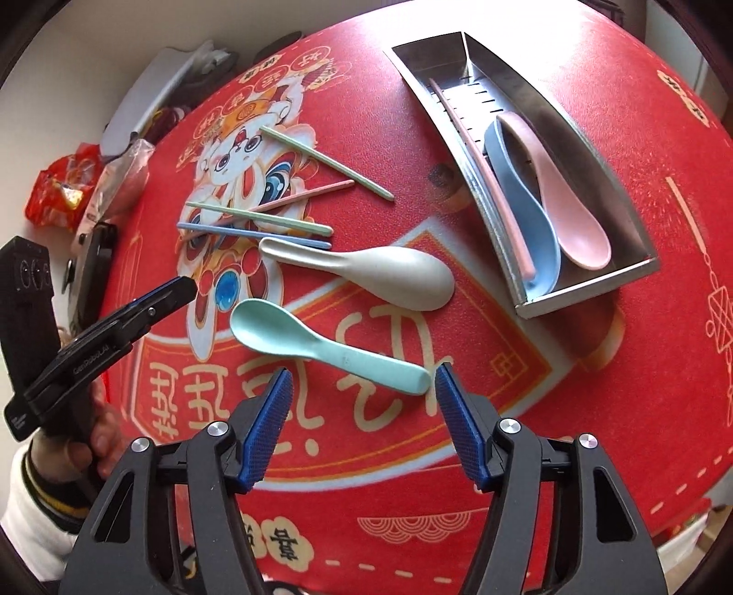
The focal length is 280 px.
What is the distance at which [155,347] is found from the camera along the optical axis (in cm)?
27.4

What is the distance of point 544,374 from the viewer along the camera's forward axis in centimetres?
13.4

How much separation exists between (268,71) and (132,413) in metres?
0.593

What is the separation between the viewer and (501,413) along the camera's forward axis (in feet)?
0.455

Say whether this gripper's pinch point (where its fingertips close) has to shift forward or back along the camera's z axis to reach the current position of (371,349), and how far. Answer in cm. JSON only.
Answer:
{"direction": "forward", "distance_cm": 4.8}

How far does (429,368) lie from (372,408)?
0.141 ft

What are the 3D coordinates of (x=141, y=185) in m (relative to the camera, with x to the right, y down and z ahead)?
(-0.460, -0.249, 0.421)

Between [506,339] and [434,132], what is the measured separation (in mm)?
171

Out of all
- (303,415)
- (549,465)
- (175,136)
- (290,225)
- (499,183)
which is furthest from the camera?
(175,136)

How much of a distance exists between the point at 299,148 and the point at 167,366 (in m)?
0.273

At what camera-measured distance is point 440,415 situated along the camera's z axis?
0.498ft

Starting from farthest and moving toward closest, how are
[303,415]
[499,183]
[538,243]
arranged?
1. [303,415]
2. [499,183]
3. [538,243]

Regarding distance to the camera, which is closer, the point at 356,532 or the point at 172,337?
the point at 356,532

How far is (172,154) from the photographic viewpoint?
1.354 feet

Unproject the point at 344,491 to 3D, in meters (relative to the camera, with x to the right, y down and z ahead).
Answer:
(-0.011, 0.126, 0.160)

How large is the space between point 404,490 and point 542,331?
127mm

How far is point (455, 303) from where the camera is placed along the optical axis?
164mm

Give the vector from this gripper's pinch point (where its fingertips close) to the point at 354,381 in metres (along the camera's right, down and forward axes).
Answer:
(-0.006, 0.013, 0.047)

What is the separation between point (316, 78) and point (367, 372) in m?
0.370

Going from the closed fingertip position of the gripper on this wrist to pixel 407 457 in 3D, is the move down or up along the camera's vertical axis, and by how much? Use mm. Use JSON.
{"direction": "down", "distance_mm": 56}

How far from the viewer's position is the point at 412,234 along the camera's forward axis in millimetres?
185

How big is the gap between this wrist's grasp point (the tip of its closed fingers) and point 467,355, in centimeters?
6.6

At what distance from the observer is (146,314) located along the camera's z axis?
0.137 meters

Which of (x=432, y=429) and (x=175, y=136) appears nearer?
(x=432, y=429)

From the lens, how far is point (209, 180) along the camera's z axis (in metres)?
0.307

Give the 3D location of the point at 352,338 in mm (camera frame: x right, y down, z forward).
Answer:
(-6, 23, 184)

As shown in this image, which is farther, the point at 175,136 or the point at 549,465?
the point at 175,136
